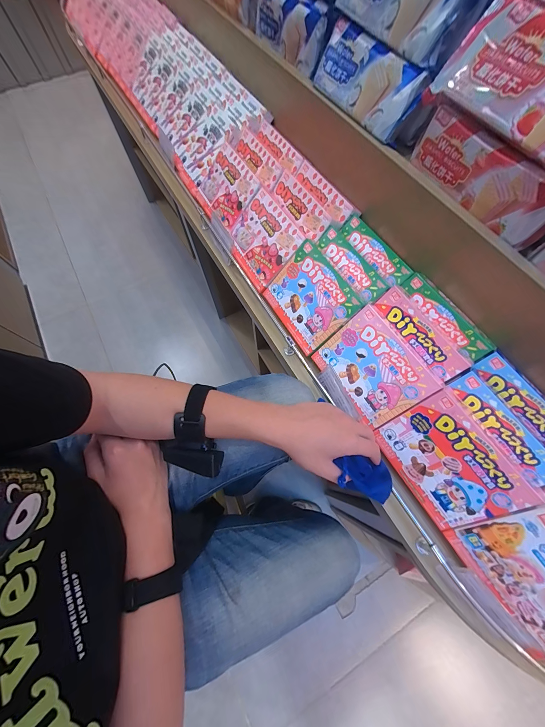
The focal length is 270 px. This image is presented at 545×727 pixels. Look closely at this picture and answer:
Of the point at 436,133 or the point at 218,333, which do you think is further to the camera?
the point at 218,333

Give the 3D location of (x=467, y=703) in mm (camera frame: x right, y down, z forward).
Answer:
(547, 956, 762)

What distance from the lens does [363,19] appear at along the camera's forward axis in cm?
35.4

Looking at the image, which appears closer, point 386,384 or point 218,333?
point 386,384

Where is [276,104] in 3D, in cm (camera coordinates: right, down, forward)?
(0.9, -54.8, 57.2)

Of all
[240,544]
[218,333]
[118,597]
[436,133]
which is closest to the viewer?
[118,597]

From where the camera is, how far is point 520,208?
11.67 inches

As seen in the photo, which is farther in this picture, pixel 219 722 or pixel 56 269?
pixel 56 269

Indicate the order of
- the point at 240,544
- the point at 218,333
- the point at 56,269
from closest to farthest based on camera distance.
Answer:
1. the point at 240,544
2. the point at 218,333
3. the point at 56,269

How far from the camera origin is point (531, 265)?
0.316 metres

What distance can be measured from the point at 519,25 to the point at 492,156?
10.2cm

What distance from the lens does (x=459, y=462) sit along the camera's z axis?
34.4 cm

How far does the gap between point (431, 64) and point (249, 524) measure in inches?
27.07

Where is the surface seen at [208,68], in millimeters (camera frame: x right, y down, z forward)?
(-156, -718, 659)

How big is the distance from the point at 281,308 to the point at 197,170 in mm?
439

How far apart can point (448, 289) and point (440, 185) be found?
141 mm

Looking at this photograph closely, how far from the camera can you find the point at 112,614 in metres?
0.279

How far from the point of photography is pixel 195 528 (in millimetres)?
398

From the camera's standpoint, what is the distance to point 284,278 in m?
0.479

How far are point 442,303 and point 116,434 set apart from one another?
1.554 feet

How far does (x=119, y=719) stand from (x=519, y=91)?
68.7cm

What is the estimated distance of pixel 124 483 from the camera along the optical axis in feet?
1.046

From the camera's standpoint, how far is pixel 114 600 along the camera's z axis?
28.6cm
